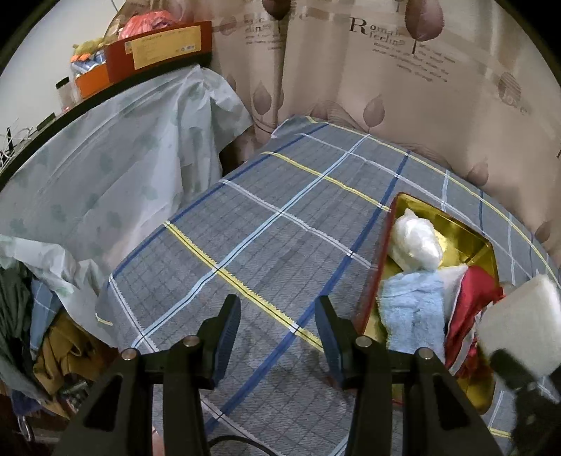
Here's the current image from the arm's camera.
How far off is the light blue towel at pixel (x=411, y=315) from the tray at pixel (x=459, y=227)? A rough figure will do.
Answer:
It comes to 6 inches.
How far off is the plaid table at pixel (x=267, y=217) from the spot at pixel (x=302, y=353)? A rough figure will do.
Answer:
It comes to 7 inches.
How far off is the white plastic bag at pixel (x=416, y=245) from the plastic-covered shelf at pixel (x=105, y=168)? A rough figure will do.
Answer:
It comes to 28 inches.
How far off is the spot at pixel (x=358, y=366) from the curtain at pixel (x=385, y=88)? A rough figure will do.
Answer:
It comes to 20 inches.
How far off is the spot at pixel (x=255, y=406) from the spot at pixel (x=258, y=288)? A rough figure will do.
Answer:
It comes to 5 inches.
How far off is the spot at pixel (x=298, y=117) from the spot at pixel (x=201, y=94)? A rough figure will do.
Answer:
It comes to 14 inches.
